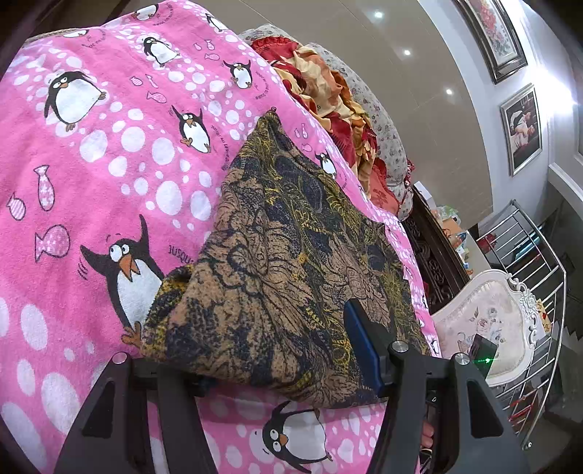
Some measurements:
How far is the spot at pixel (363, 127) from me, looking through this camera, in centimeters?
Approximately 84.5 cm.

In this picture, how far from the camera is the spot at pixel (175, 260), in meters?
Approximately 0.103 m.

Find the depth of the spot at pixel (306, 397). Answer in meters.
Approximately 0.091 m.

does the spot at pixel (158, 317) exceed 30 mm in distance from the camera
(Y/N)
Y.

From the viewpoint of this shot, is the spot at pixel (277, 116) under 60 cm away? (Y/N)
Y.

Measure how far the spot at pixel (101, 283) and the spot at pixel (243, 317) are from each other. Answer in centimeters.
Approximately 6.0 cm.

